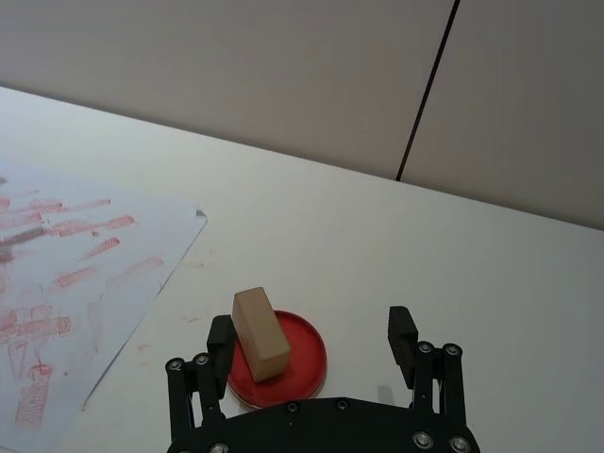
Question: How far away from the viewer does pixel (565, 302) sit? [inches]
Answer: approximately 11.8 inches

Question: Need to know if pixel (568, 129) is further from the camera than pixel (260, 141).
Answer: no

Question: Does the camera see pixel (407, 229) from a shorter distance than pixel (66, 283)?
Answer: no

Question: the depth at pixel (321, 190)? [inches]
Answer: approximately 14.8 inches

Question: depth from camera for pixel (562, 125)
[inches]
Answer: approximately 12.7 inches

